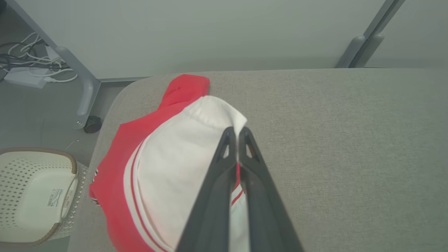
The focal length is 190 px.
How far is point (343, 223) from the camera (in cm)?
24.4
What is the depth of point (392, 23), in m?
0.59
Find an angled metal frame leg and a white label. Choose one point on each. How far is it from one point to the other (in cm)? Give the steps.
Angled metal frame leg: at (91, 83), depth: about 72.9 cm
White label: at (56, 194), depth: about 50.9 cm
Difference in the image plane: about 35.0 cm
Depth difference = 72.9 - 50.9 = 22.0 cm
Straight-line distance = sqrt(difference in the image plane^2 + depth difference^2) = sqrt(35.0^2 + 22.0^2) = 41.3 cm
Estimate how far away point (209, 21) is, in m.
0.54
